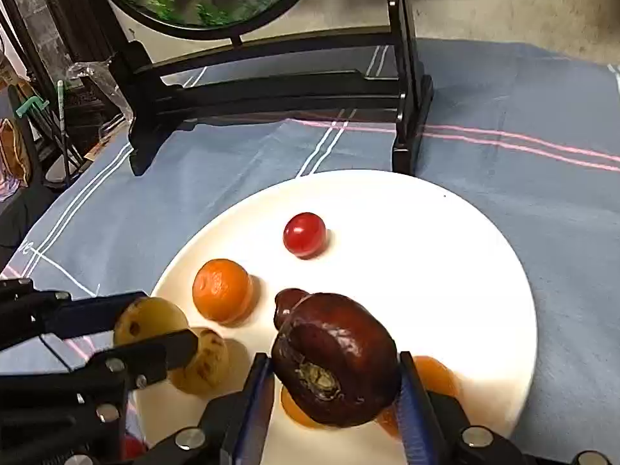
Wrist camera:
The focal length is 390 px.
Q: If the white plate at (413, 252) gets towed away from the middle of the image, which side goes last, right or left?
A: left
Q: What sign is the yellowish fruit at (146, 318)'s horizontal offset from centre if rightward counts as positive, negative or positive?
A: negative
